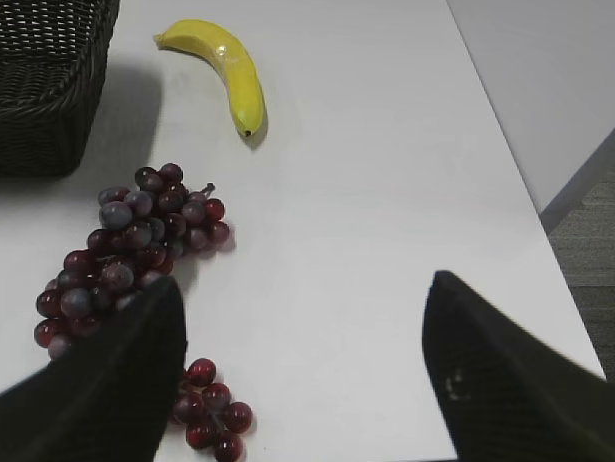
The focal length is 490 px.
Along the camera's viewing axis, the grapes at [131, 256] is 0.325 metres out.
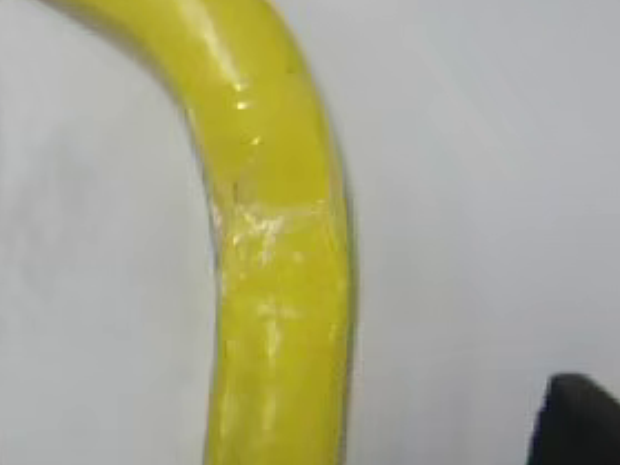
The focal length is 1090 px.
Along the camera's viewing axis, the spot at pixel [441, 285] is 0.267 metres out.
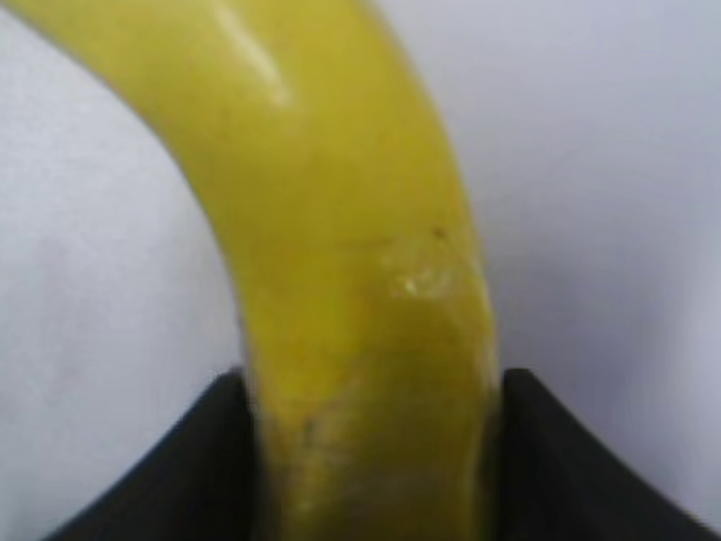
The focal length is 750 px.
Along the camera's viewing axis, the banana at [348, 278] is 0.087 metres out.
